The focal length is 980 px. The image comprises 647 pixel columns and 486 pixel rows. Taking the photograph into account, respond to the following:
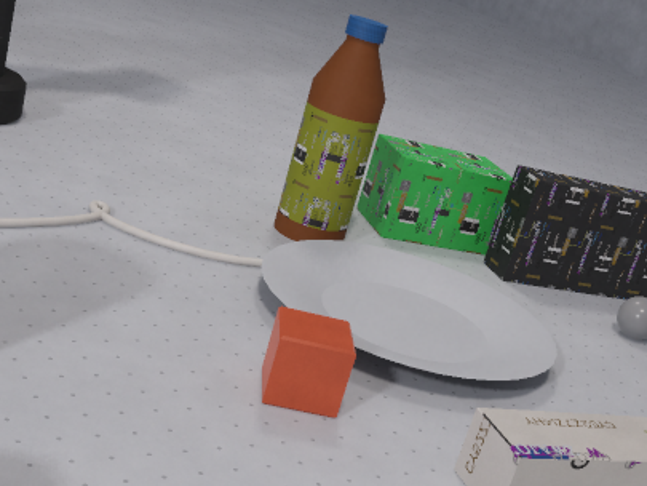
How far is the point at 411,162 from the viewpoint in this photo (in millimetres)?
826

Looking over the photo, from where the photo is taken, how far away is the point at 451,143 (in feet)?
4.372

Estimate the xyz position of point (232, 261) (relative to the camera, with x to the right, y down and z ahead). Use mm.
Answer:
(-63, 13, 690)

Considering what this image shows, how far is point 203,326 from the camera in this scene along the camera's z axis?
58.6cm

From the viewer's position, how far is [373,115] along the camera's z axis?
29.56 inches

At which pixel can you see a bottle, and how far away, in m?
(334, 138), 0.747 m

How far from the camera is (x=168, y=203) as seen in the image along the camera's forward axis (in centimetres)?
77.6

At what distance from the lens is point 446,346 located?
64.8 cm

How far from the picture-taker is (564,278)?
0.844 meters

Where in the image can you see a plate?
(411, 309)

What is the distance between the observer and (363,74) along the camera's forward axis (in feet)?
2.428

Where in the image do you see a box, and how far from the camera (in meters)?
(587, 237), 0.833 meters
